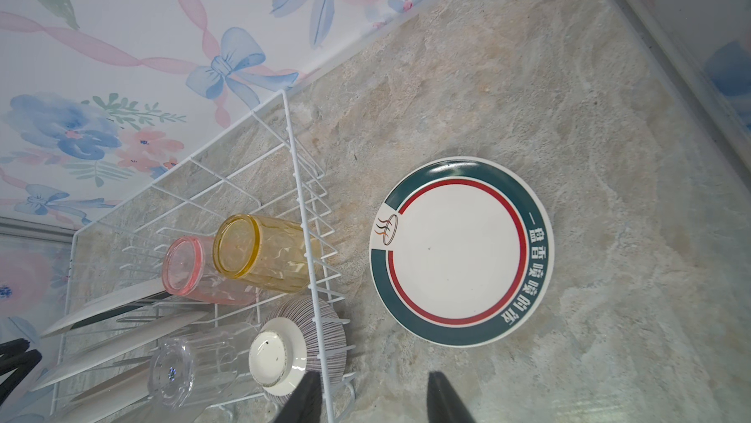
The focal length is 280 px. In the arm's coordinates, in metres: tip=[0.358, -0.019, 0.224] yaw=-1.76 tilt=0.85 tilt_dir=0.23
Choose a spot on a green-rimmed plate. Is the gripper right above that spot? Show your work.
Green-rimmed plate: pixel (462, 250)
Where the gripper would land: (457, 341)
Offset right in the picture: about 0.011 m
Offset up in the picture: about 0.081 m
Picture right, in the arm's axes = (cos(yaw), sin(yaw)) = (cos(-1.76), sin(-1.76)) = (-0.188, -0.982)
Picture up, in the arm's axes = (-sin(yaw), cos(yaw)) = (0.982, -0.188)
Move = offset right * picture right + offset up * picture up = 0.011 * (-0.188, -0.982) + 0.081 * (0.982, -0.188) = (0.077, -0.026) m
Target = tip + move = (0.358, -0.019) + (0.077, -0.026) = (0.435, -0.045) m
Length of the move = sqrt(0.077^2 + (-0.026)^2) = 0.081 m
Lined up (within 0.02 m)? 0.081 >= 0.02, so no
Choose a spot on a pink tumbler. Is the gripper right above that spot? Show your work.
Pink tumbler: pixel (193, 280)
Where the gripper would land: (457, 341)
Offset right in the picture: about -0.261 m
Offset up in the picture: about 0.059 m
Picture right, in the arm's axes = (cos(yaw), sin(yaw)) = (cos(-1.76), sin(-1.76)) = (-0.188, -0.982)
Picture up, in the arm's axes = (-sin(yaw), cos(yaw)) = (0.982, -0.188)
Move = offset right * picture right + offset up * picture up = -0.261 * (-0.188, -0.982) + 0.059 * (0.982, -0.188) = (0.107, 0.245) m
Target = tip + move = (0.358, -0.019) + (0.107, 0.245) = (0.465, 0.226) m
Length of the move = sqrt(0.107^2 + 0.245^2) = 0.267 m
Lined up (within 0.02 m)? 0.267 >= 0.02, so no
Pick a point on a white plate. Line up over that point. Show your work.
White plate: pixel (113, 347)
Where the gripper would land: (457, 341)
Offset right in the picture: about -0.356 m
Offset up in the picture: about -0.006 m
Picture right, in the arm's axes = (cos(yaw), sin(yaw)) = (cos(-1.76), sin(-1.76)) = (-0.188, -0.982)
Picture up, in the arm's axes = (-sin(yaw), cos(yaw)) = (0.982, -0.188)
Move = offset right * picture right + offset up * picture up = -0.356 * (-0.188, -0.982) + (-0.006) * (0.982, -0.188) = (0.061, 0.351) m
Target = tip + move = (0.358, -0.019) + (0.061, 0.351) = (0.419, 0.332) m
Length of the move = sqrt(0.061^2 + 0.351^2) = 0.356 m
Lined up already (within 0.02 m)? 0.356 >= 0.02, so no
